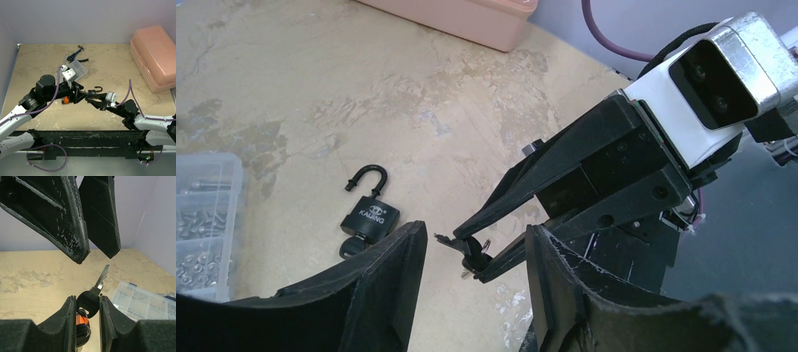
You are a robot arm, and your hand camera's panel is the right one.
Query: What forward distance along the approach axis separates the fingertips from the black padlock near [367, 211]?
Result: ~0.145 meters.
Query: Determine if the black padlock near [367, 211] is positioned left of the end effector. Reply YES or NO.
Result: YES.
